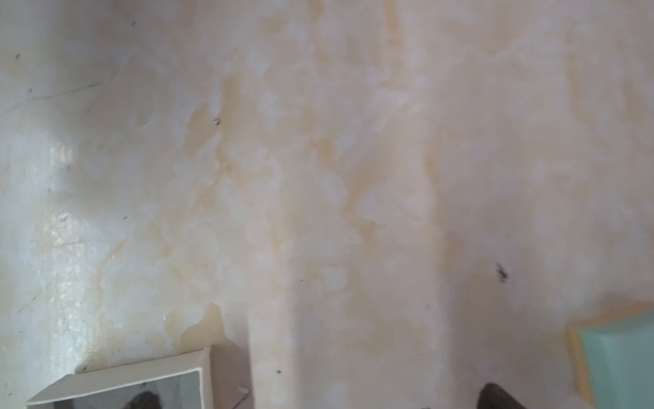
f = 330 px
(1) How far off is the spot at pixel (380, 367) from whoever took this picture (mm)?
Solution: 197 mm.
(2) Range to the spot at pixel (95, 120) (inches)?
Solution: 6.8 in.
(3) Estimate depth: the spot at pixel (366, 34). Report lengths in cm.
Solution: 21.2 cm.
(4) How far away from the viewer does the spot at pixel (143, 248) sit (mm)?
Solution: 172 mm.
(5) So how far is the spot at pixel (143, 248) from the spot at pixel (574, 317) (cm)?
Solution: 28.6 cm.
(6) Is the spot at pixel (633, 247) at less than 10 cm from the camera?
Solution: Nope.
